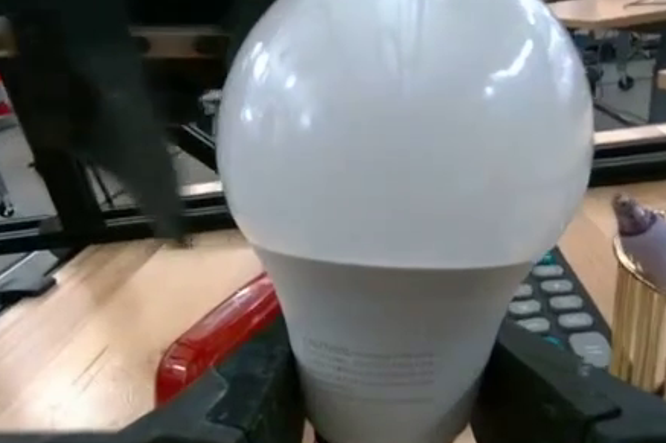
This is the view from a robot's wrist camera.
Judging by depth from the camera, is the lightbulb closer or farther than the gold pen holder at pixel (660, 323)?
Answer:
closer
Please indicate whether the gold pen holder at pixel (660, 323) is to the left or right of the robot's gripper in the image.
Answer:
right
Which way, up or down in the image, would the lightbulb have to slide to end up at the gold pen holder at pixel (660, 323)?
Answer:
down
